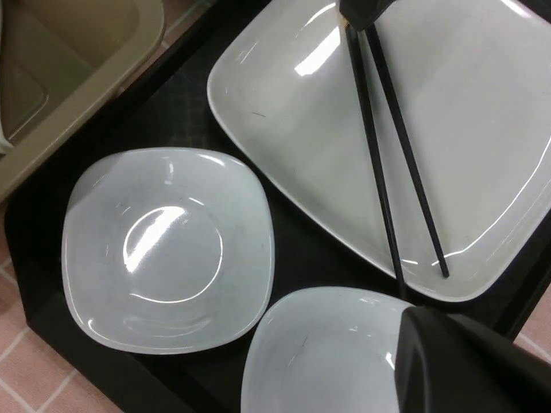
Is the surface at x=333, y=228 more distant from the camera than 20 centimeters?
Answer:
Yes
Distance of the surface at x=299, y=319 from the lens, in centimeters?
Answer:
31.9 centimeters
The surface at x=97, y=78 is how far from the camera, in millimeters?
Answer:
265 millimeters
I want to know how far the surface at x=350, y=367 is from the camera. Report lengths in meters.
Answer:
0.329 meters
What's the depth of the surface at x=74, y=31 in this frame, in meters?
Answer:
0.347 meters
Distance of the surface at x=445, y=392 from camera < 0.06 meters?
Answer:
No
